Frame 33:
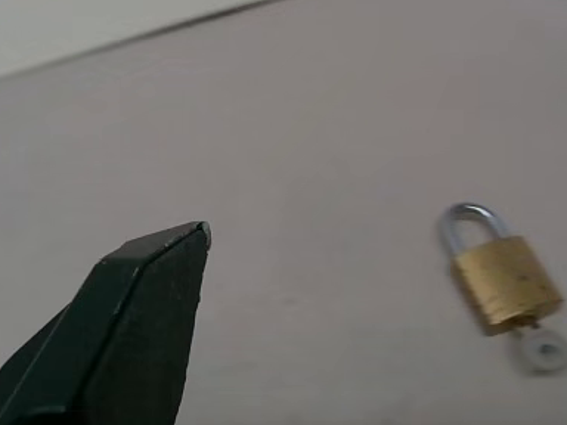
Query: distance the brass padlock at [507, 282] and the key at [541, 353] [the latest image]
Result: 20 mm
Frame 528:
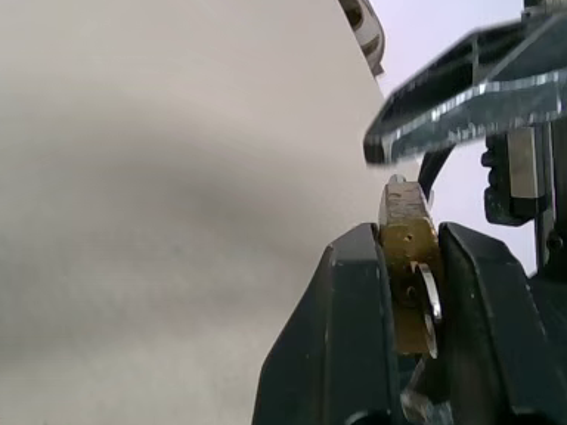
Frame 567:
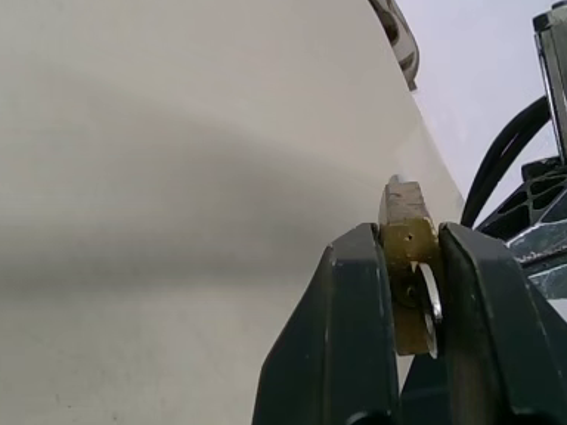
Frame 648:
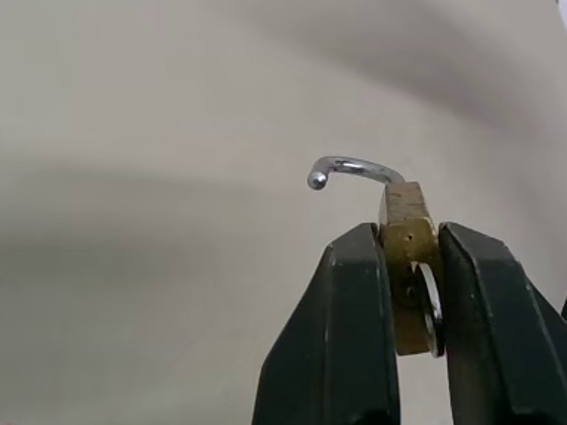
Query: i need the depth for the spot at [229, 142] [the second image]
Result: 357 mm
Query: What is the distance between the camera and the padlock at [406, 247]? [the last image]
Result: 93 mm
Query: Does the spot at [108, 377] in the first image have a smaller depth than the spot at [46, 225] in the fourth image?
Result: Yes
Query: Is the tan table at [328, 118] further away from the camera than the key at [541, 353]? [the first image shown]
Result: Yes
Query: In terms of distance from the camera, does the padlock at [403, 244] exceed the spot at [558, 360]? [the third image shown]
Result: Yes
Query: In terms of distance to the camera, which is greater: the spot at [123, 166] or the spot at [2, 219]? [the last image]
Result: The spot at [123, 166]
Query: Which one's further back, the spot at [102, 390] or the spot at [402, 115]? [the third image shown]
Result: The spot at [402, 115]
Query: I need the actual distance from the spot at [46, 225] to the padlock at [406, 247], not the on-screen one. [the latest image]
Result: 99 mm
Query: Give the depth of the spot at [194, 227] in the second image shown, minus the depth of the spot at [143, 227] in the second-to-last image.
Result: 41 mm
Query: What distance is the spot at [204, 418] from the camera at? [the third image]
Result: 251 mm
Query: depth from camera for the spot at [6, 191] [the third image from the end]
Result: 226 mm
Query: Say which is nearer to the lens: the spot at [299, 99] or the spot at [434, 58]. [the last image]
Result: The spot at [299, 99]
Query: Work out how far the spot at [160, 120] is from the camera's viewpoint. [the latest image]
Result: 185 mm
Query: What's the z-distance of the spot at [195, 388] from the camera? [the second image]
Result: 264 mm
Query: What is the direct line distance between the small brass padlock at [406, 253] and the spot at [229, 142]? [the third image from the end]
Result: 274 mm
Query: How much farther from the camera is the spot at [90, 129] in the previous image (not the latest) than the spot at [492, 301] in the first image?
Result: 113 mm
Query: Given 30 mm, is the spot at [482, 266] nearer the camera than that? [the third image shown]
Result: No
